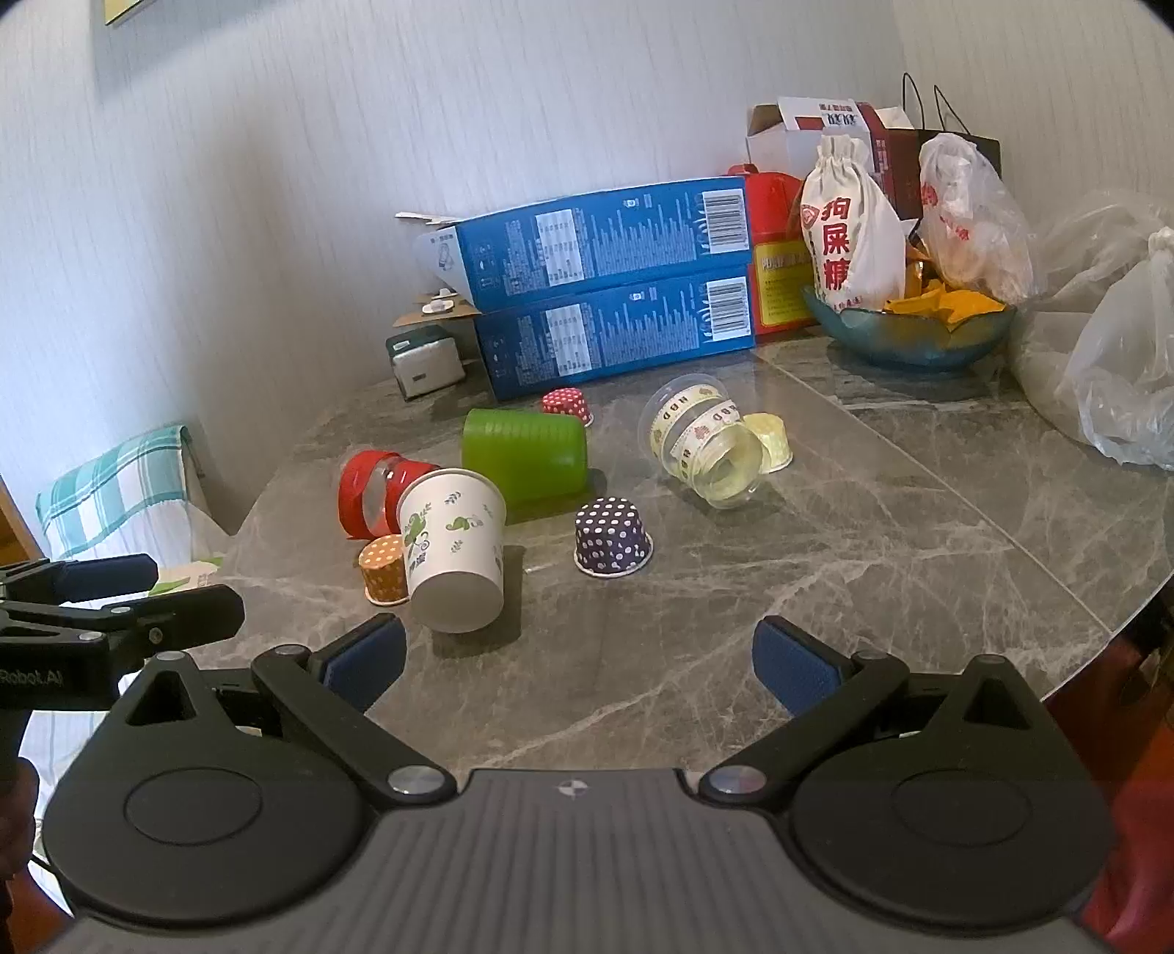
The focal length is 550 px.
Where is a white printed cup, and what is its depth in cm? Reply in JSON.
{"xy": [450, 511], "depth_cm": 30.7}
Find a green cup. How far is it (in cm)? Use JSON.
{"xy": [536, 455], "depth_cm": 38.4}
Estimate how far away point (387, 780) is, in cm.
5.5
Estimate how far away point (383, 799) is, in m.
0.052
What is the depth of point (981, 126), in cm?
56.8
